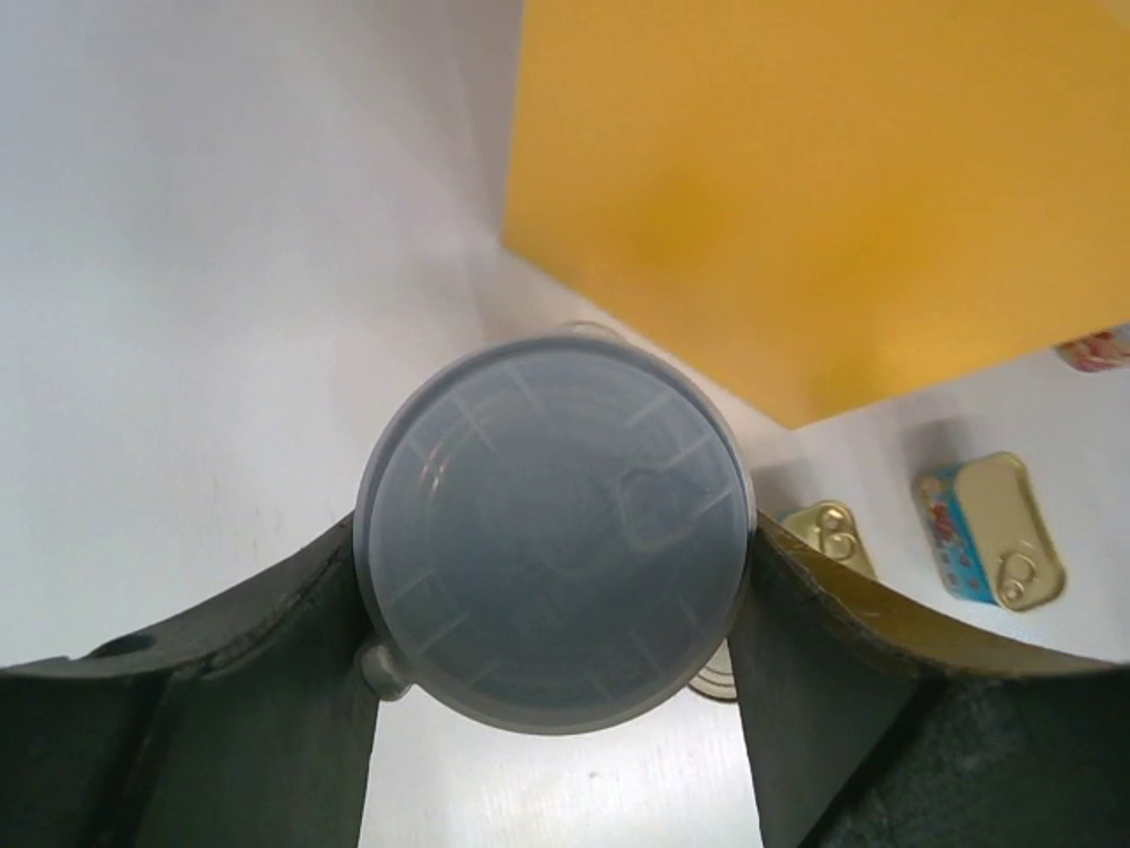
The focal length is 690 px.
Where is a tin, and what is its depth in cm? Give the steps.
Pixel: (994, 548)
Opposite edges: (966, 463), (1015, 610)
Size in the image = √((1015 - 966)² + (610 - 463)²) = 155 px
True size ≈ 9.9 cm
Depth = focal length · true size / size in the image = 690 · 9.9 / 155 = 44.1 cm
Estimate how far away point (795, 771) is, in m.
0.091
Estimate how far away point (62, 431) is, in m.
0.423
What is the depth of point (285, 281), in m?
0.457
